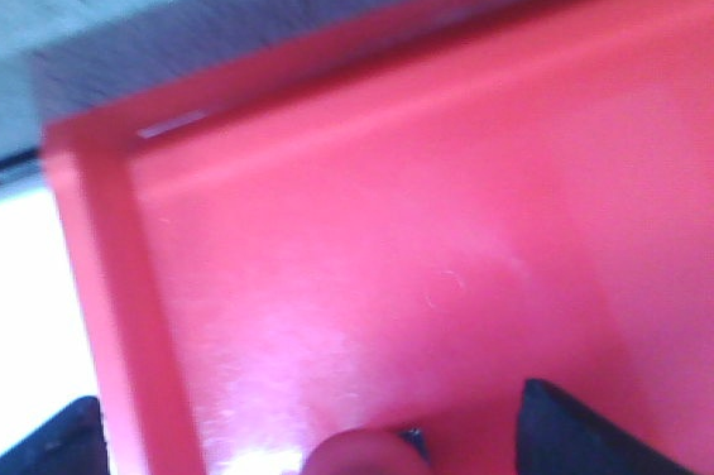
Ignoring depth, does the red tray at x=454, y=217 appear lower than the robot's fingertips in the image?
No.
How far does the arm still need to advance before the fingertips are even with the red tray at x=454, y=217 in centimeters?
Looks like 13.4 cm.
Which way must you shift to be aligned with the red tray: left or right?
My answer: right.
